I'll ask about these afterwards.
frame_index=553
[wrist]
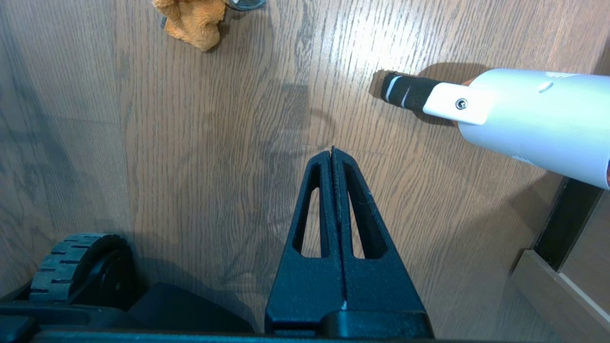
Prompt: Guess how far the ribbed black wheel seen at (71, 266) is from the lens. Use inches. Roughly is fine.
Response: 15

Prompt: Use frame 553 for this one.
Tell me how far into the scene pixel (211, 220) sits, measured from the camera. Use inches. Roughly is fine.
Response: 18

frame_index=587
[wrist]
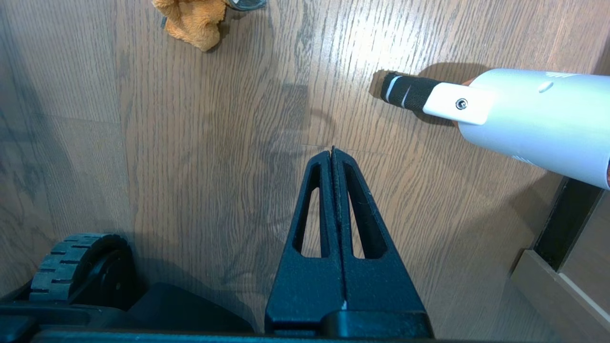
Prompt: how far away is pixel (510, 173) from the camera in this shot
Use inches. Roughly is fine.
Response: 17

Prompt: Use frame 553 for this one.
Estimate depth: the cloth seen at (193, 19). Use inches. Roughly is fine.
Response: 12

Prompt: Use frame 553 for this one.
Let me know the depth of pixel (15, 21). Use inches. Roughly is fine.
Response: 15

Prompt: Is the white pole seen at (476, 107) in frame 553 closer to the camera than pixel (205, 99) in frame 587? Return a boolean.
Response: true

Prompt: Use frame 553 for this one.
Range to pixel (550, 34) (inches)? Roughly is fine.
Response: 14

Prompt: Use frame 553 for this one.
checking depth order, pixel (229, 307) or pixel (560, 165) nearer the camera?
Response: pixel (560, 165)

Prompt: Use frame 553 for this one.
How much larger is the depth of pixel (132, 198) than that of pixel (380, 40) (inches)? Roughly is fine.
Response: 4

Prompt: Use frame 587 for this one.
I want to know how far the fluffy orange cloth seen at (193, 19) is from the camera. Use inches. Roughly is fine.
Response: 12

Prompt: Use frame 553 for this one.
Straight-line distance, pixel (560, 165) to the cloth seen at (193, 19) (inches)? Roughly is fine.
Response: 14

